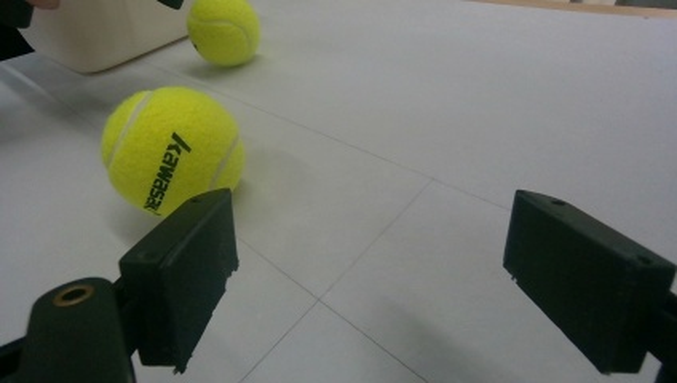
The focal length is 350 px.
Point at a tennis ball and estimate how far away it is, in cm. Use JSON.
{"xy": [173, 150], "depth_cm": 15.3}
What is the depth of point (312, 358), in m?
0.129
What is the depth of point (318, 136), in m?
0.236
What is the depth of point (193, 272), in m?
0.072
